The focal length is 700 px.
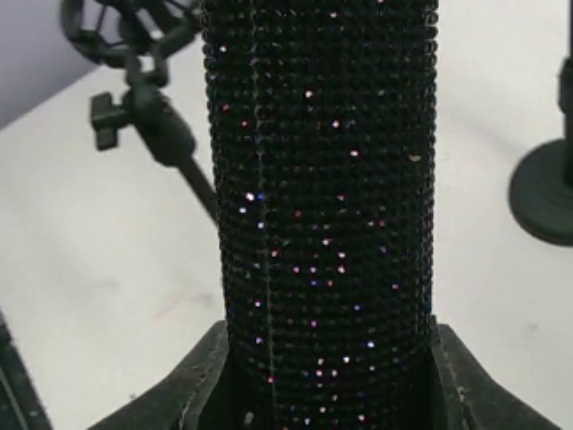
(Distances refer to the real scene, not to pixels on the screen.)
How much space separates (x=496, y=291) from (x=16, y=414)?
43.1cm

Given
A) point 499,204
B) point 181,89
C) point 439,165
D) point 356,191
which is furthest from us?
point 181,89

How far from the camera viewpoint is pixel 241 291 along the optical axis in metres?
0.113

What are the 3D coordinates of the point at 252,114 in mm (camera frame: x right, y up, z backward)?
(-5, 14, -102)

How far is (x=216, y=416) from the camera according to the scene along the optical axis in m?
0.104

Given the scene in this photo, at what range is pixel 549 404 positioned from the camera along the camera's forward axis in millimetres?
482

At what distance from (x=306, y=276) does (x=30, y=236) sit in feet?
2.339

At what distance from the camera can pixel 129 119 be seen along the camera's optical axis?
32.4 cm

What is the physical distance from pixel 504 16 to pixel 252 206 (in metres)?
0.712

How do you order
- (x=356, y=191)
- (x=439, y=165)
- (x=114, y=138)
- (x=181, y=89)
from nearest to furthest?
(x=356, y=191)
(x=114, y=138)
(x=439, y=165)
(x=181, y=89)

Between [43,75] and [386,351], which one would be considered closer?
[386,351]

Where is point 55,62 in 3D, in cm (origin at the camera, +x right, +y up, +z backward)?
(-29.2, 19.4, -93.7)

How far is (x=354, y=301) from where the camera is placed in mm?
106

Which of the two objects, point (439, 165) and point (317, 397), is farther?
point (439, 165)

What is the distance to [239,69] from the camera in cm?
10.2

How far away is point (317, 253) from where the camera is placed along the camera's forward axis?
0.343ft

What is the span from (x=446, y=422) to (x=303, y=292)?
2.9cm

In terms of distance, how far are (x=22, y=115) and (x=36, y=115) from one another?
63 millimetres

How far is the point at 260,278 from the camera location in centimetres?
10.9

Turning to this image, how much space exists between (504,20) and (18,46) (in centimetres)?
58.6

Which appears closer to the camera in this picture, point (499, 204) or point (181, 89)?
point (499, 204)

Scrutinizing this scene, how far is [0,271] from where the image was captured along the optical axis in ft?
2.455

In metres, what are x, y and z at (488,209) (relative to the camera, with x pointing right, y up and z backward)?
(0.179, 0.005, -0.599)
